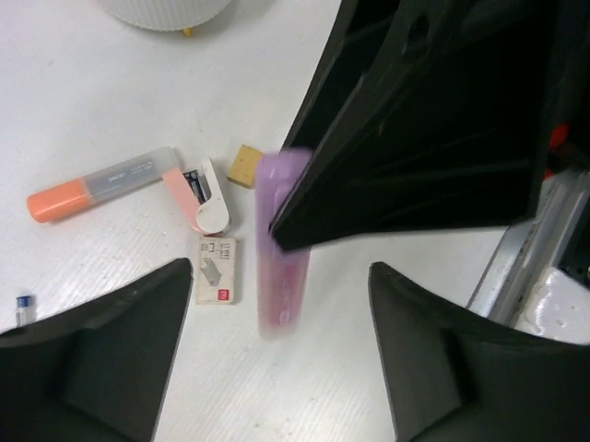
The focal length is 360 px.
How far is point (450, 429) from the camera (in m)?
0.083
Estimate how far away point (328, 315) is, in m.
0.307
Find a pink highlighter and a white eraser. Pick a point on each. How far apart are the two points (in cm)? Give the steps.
Pink highlighter: at (281, 269), depth ≈ 14.9 cm
White eraser: at (218, 250), depth ≈ 28.8 cm
Offset in the image plane ≈ 5.5 cm
Depth offset = 28.8 - 14.9 = 13.9 cm
Distance = √(offset in the image plane² + depth offset²) = √(5.5² + 13.9²) = 14.9 cm
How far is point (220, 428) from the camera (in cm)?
28.1
